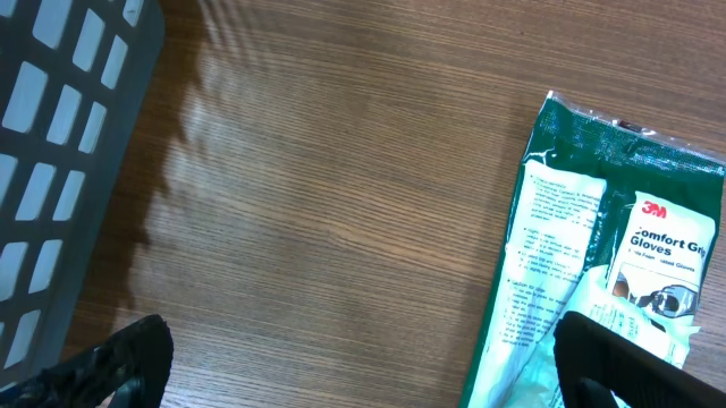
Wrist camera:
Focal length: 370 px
the green glove package approach depth from the fingertips - 128 millimetres
the grey plastic basket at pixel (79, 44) approach depth from the fingertips - 109 millimetres
offset from gripper axis to the grey plastic basket - 128 millimetres left, 65 millimetres up
